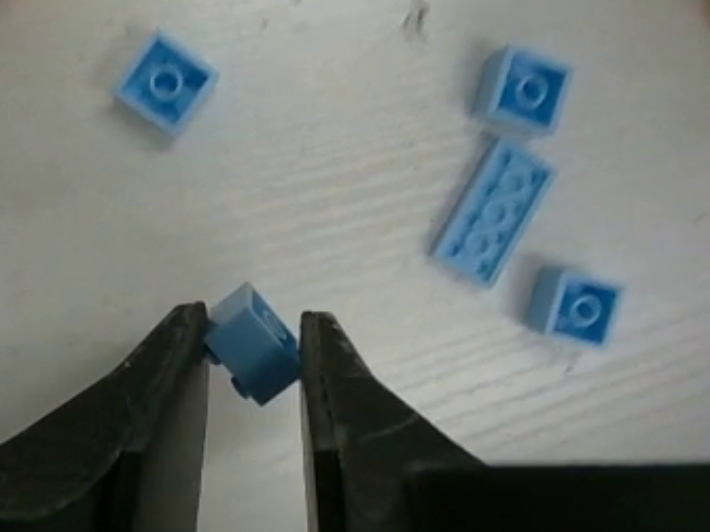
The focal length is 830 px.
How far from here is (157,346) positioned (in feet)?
0.391

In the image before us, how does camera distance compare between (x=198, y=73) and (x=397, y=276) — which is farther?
(x=397, y=276)

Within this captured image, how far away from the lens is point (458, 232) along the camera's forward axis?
0.190 metres

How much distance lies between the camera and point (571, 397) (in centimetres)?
20.3

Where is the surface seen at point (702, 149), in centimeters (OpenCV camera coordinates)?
(8.3, -2.8, 20.4)

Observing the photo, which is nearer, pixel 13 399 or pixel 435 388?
pixel 13 399

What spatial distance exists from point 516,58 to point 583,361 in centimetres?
7.4

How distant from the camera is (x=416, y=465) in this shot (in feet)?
0.257

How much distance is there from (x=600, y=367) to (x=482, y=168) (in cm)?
5.8

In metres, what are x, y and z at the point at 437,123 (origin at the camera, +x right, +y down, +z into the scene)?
(0.018, -0.032, 0.188)

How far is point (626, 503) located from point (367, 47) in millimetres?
159

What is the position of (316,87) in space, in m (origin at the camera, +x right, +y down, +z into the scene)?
(-0.009, -0.039, 0.181)

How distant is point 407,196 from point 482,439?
0.061m

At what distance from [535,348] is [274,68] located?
89 mm

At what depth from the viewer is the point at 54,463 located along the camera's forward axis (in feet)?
0.256

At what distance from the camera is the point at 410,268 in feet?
0.625

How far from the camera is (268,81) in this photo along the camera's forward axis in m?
0.179

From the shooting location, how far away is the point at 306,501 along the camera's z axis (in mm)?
192

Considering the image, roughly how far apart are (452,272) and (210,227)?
56 mm

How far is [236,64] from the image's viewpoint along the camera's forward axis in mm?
177

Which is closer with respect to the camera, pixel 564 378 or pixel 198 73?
pixel 198 73
